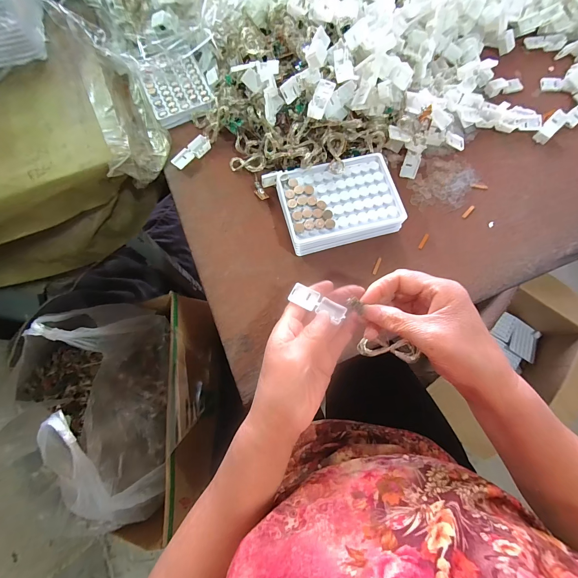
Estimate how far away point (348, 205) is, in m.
0.33
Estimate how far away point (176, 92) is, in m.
0.41
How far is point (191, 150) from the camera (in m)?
0.39
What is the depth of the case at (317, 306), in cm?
27.7
